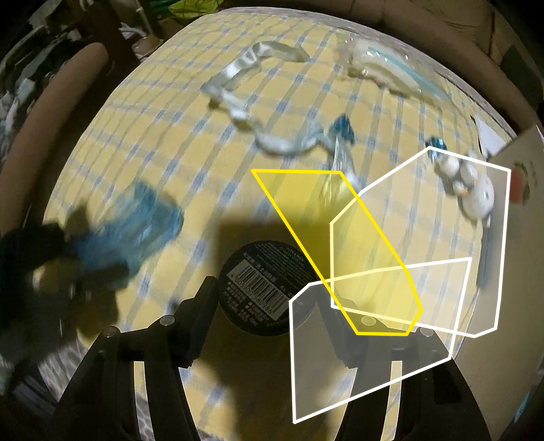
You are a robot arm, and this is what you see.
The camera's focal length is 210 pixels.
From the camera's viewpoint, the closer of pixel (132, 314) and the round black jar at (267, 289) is the round black jar at (267, 289).
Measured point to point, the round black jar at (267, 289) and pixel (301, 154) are 101 mm apart.
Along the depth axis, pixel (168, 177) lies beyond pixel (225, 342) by 29 mm.
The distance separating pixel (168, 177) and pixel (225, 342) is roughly 131 mm.
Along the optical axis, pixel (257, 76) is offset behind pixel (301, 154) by 24 mm.
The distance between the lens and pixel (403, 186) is 142 mm.
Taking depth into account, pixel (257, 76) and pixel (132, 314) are 246 mm apart.
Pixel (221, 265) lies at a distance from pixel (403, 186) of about 153 mm.
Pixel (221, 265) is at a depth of 135 mm.
